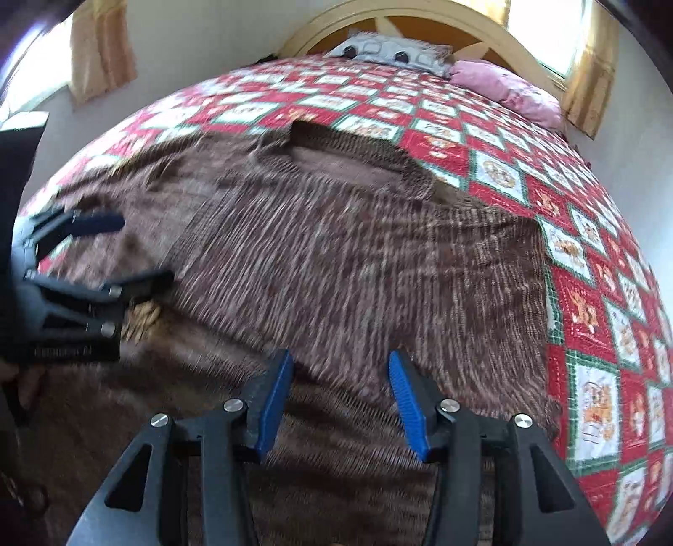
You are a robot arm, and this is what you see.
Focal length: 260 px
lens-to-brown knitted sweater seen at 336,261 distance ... 6.1 inches
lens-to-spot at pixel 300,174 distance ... 8.4 inches
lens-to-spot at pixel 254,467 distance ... 3.4 inches
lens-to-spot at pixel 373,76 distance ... 23.7 inches
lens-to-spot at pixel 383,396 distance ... 4.1 inches
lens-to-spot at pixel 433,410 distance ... 2.8 inches
